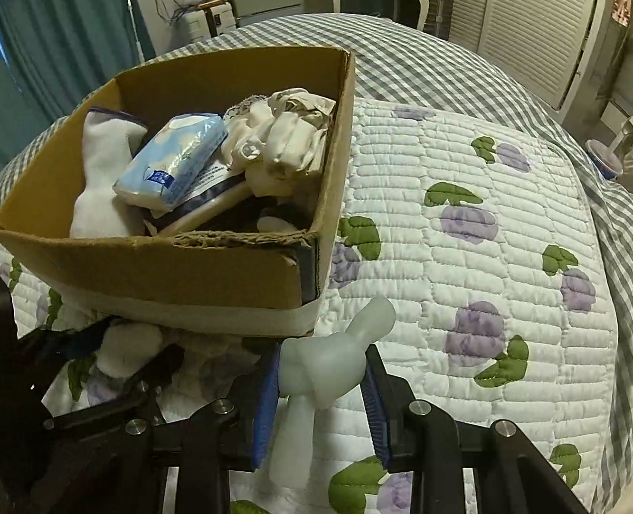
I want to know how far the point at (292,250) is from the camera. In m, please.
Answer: The depth is 0.089 metres.
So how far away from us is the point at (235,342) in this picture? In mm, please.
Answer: Around 178 millimetres.
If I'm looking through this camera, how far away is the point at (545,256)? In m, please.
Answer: Roughly 0.188 metres.
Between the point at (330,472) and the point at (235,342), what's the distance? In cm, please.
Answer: Around 10.0 centimetres, point to point.
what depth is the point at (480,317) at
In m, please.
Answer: Maybe 0.171 metres.
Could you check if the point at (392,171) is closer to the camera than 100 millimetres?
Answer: No.
